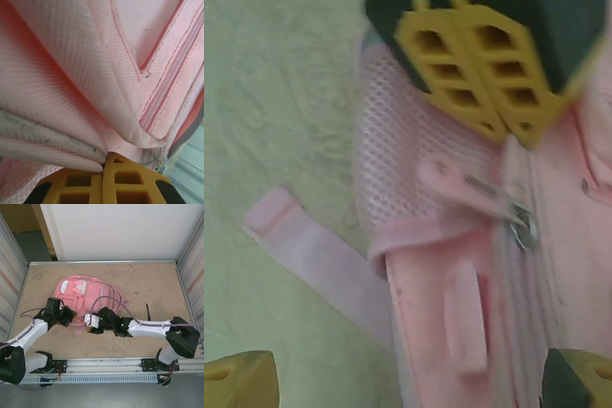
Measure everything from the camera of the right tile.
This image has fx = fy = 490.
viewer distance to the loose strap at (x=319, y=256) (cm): 21.3
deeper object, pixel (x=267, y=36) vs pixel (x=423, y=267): pixel (x=267, y=36)
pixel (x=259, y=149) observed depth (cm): 22.6
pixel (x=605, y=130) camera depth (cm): 16.7
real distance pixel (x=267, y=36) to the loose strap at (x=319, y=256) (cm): 12.2
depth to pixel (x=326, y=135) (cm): 23.9
